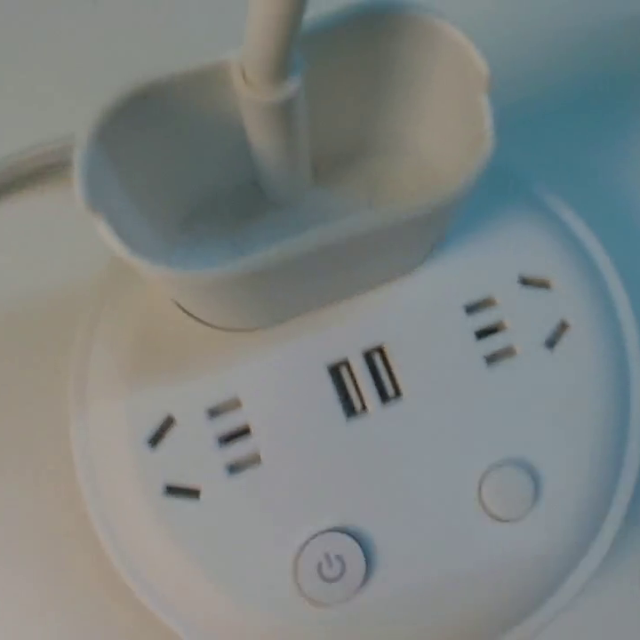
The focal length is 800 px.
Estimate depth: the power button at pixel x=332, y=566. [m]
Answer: 0.187 metres.
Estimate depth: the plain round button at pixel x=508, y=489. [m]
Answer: 0.193 metres.
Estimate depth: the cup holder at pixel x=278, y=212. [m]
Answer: 0.197 metres.
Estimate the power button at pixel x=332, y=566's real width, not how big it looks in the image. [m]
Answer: 0.016 metres.
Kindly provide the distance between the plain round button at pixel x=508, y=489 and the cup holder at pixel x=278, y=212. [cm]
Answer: 8.7 centimetres.
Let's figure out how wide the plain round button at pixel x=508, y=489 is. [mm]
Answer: 14 millimetres.
